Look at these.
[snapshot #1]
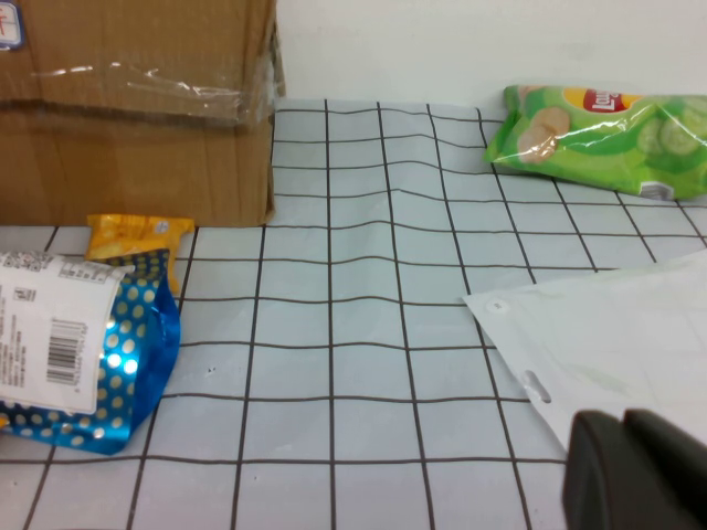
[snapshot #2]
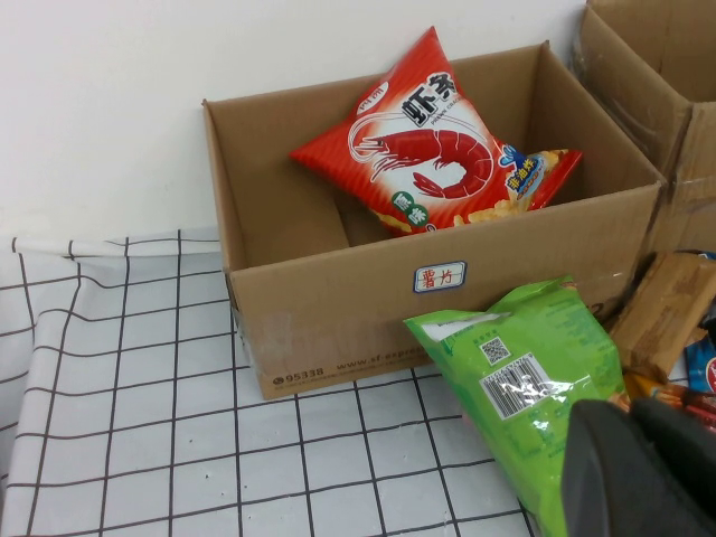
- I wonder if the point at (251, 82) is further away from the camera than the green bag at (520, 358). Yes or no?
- Yes.
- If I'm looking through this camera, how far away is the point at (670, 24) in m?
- Relative to the camera, the point at (670, 24) sits at a depth of 0.619 m.
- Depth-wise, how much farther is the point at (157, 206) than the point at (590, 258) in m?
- The difference in camera distance, the point at (157, 206) minus the point at (590, 258), is 0.153 m.
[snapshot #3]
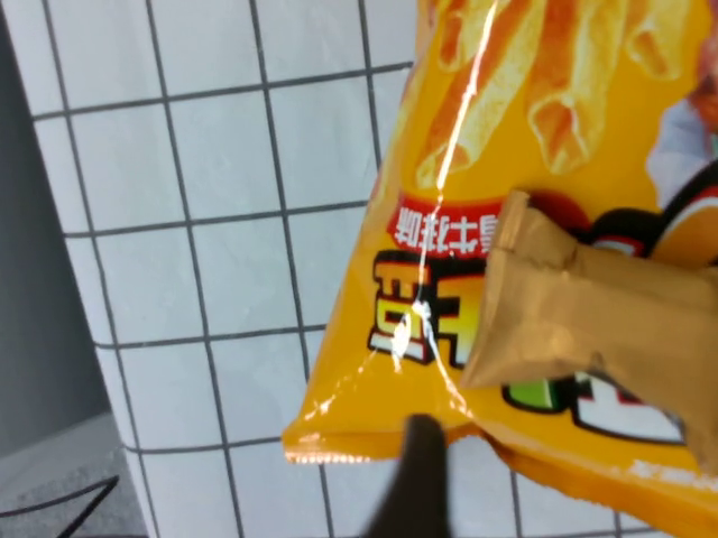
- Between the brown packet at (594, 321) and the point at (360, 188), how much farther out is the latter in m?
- The point at (360, 188) is farther from the camera than the brown packet at (594, 321) by 0.092 m.
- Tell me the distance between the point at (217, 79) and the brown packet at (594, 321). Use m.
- In the real scene, the point at (217, 79) and the brown packet at (594, 321) are separated by 0.170 m, point to point.
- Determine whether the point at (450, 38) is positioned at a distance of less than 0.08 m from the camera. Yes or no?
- No.
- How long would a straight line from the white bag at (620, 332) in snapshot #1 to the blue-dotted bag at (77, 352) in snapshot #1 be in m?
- The distance separating the white bag at (620, 332) in snapshot #1 and the blue-dotted bag at (77, 352) in snapshot #1 is roughly 0.340 m.
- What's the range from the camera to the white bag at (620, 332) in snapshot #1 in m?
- The estimated depth of the white bag at (620, 332) in snapshot #1 from the camera is 0.456 m.
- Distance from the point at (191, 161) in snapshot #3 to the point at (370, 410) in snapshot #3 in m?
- A straight line from the point at (370, 410) in snapshot #3 to the point at (191, 161) in snapshot #3 would be 0.125 m long.
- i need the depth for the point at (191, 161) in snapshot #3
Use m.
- The distance from the camera to the point at (191, 161) in snapshot #3 is 0.272 m.
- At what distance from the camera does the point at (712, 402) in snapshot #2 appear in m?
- The camera sees the point at (712, 402) in snapshot #2 at a depth of 0.459 m.
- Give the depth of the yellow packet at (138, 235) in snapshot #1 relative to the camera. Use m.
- The scene depth at the yellow packet at (138, 235) in snapshot #1 is 0.448 m.
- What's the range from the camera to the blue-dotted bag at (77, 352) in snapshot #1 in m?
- The distance between the lens and the blue-dotted bag at (77, 352) in snapshot #1 is 0.339 m.
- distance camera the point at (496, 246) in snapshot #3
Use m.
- The point at (496, 246) in snapshot #3 has a depth from the camera of 0.190 m.
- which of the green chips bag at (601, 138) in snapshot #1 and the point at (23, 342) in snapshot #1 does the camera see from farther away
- Of the green chips bag at (601, 138) in snapshot #1 and the point at (23, 342) in snapshot #1, the camera is farther from the green chips bag at (601, 138) in snapshot #1.
